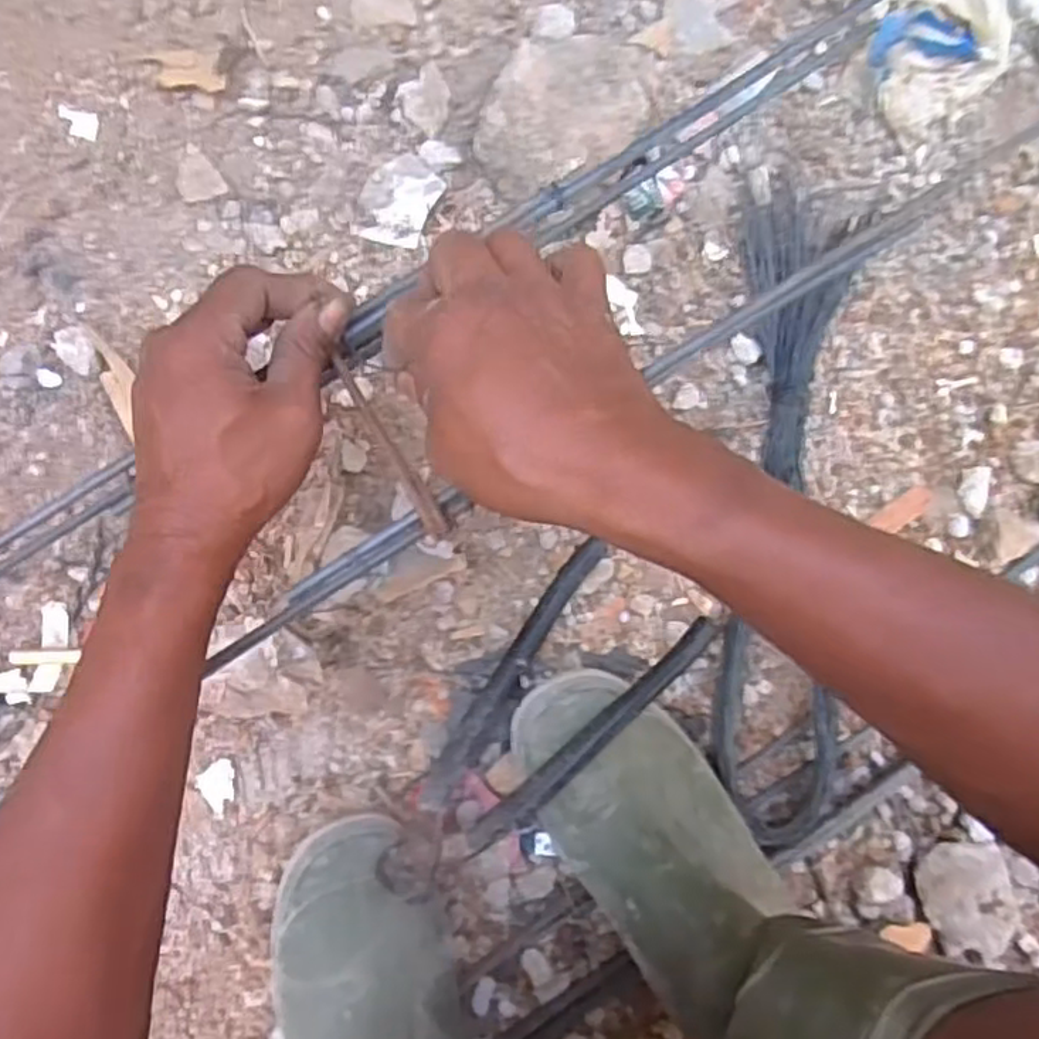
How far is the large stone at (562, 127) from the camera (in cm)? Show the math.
Edge pixels: (477, 117), (652, 117)
Physical size: about 11.3 cm
Apparent size = 652 - 477 = 175 px
Focal length: about 860 px
Depth = focal length * physical size / apparent size = 860 * 11.3 / 175 = 55.5 cm
